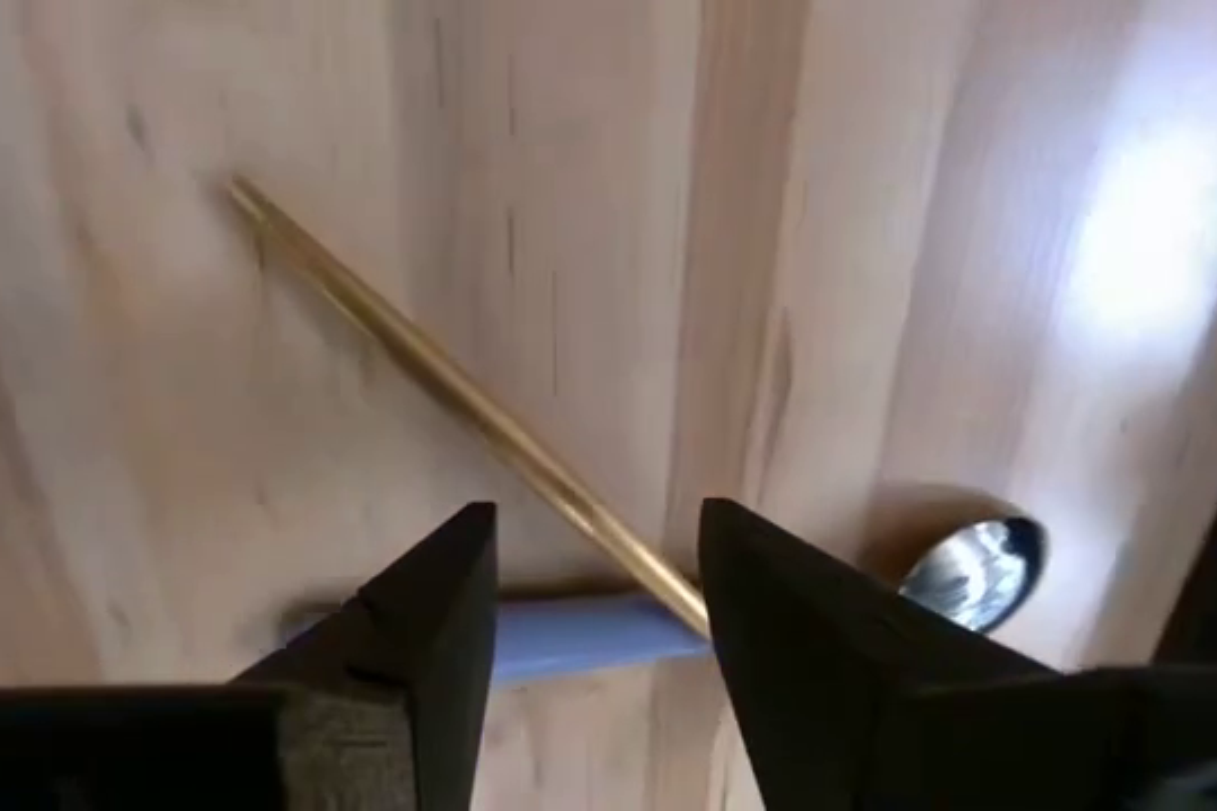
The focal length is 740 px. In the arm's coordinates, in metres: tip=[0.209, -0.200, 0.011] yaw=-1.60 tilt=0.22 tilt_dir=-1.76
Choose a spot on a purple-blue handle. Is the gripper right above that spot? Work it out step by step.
Purple-blue handle: at (566, 638)
Where the gripper would land: (561, 453)
Error right in the picture ≈ 0.001 m
Error up in the picture ≈ -0.040 m
Picture right, in the arm's axes = (cos(yaw), sin(yaw)) = (cos(-1.60), sin(-1.60)) = (-0.029, -1.000)
Picture up, in the arm's axes = (-sin(yaw), cos(yaw)) = (1.000, -0.029)
Move = error right × picture right + error up × picture up = 0.001 × (-0.029, -1.000) + (-0.040) × (1.000, -0.029) = (-0.040, 0.000) m
Target = tip + move = (0.209, -0.200) + (-0.040, 0.000) = (0.169, -0.200) m
Length of the move = √((-0.040)² + 0.000²) = 0.040 m
Lined up (within 0.02 m)? 0.040 ≥ 0.02, so no
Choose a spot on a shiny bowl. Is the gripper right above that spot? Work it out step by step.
Shiny bowl: at (976, 571)
Where the gripper would land: (561, 453)
Error right in the picture ≈ 0.101 m
Error up in the picture ≈ -0.041 m
Picture right, in the arm's axes = (cos(yaw), sin(yaw)) = (cos(-1.60), sin(-1.60)) = (-0.029, -1.000)
Picture up, in the arm's axes = (-sin(yaw), cos(yaw)) = (1.000, -0.029)
Move = error right × picture right + error up × picture up = 0.101 × (-0.029, -1.000) + (-0.041) × (1.000, -0.029) = (-0.044, -0.100) m
Target = tip + move = (0.209, -0.200) + (-0.044, -0.100) = (0.165, -0.300) m
Length of the move = √((-0.044)² + (-0.100)²) = 0.109 m
Lined up (within 0.02 m)? 0.109 ≥ 0.02, so no
